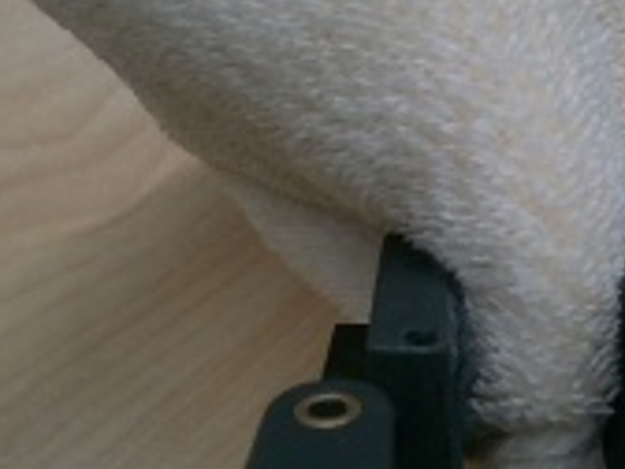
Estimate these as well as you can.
Query: Report the point-to-point distance between the surface at (180, 310) and the surface at (113, 210).
Result: about 33 millimetres
Query: The surface at (113, 210) is how far from the camera?
Result: about 202 millimetres
Query: Quick one: depth of the surface at (180, 310)?
Result: about 187 millimetres
Query: For this photo, is the surface at (150, 403) or the surface at (35, 98) closer to the camera?
Result: the surface at (150, 403)
Query: Estimate the distance between the camera and the surface at (615, 65).
Result: about 92 millimetres
